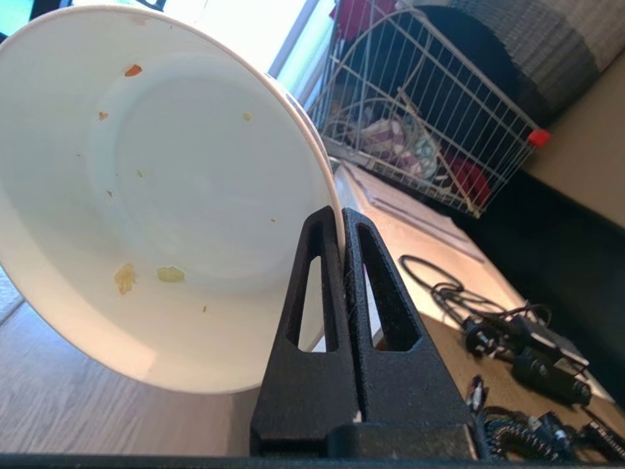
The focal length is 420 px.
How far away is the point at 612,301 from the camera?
0.694 m

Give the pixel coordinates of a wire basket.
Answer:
(427, 117)

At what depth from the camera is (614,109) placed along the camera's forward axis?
818mm

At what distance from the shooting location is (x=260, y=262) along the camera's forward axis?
17.5cm

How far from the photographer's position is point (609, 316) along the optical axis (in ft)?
2.263

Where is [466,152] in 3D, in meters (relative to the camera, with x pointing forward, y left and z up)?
(0.920, -0.333, 0.179)

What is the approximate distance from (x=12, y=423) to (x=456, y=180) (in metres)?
0.914

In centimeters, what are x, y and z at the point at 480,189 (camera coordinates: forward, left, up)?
(94.9, -37.6, 10.0)

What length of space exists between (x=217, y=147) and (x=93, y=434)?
0.677m

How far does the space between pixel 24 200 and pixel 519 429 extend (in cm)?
35.6

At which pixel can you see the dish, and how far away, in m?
[147,195], 0.169 m

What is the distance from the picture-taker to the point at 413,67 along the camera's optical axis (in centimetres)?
87.2

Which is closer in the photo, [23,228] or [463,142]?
[23,228]

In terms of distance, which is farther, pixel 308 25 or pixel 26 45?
pixel 308 25

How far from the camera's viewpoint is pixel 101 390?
72.3cm

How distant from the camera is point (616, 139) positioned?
0.786 meters

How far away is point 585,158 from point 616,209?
14.3cm

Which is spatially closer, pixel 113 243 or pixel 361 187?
pixel 113 243

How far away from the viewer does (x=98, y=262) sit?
164 mm
